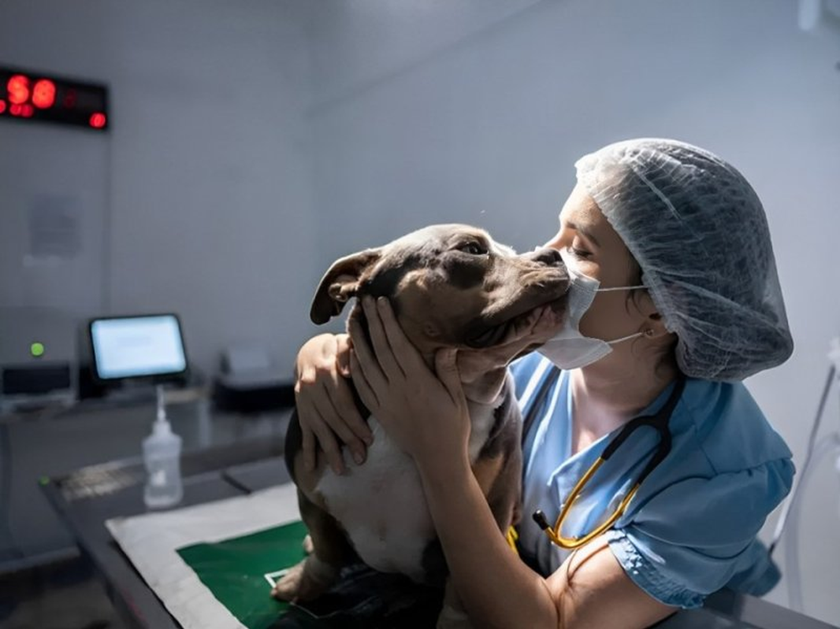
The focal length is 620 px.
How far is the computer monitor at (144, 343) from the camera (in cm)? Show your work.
Opposite edges: (90, 347), (184, 347)
True size ≈ 32.4 cm
Apparent size = 184 - 90 = 94 px
Depth = focal length × true size / apparent size = 620 × 32.4 / 94 = 213.7 cm
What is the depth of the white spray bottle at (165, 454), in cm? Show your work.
Opposite edges: (160, 384), (162, 509)
True size ≈ 27.0 cm
Apparent size = √((162 - 160)² + (509 - 384)²) = 125 px
Depth = focal length × true size / apparent size = 620 × 27.0 / 125 = 133.9 cm
